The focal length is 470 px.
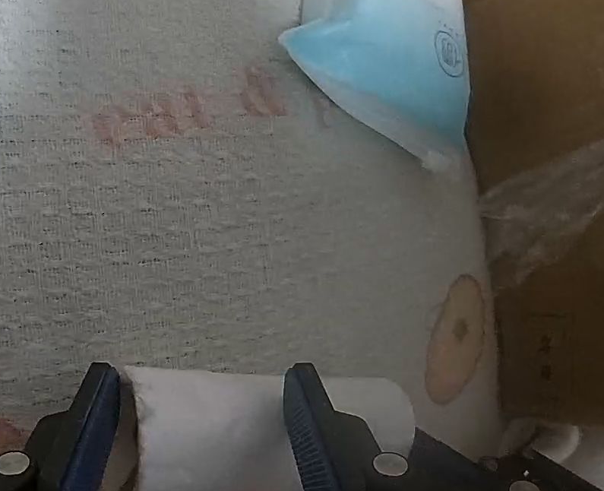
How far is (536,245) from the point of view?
0.707 ft

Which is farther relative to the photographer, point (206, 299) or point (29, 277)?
point (206, 299)

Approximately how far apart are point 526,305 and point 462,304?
37mm

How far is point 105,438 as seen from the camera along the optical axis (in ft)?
0.296

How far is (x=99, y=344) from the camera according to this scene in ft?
0.421

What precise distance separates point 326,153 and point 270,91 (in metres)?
0.033

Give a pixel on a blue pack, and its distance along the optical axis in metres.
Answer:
(387, 1), 0.159 metres

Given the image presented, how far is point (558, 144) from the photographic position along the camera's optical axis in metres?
0.194

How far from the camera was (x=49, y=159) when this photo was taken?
123mm

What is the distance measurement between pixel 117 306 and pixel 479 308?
18.8cm

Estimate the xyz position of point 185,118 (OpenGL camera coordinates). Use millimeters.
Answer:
(-38, 43, -150)

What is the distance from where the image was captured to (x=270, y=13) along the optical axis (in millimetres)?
175

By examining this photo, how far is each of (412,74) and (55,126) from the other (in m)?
0.129

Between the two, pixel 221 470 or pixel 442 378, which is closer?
pixel 221 470

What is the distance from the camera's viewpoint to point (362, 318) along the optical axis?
188 mm

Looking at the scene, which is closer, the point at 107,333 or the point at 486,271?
the point at 107,333

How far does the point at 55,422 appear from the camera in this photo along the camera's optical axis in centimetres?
8.1

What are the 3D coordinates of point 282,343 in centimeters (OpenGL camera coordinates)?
(-0.7, -3.5, -16.6)

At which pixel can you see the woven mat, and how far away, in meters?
(83, 175), 0.129 meters
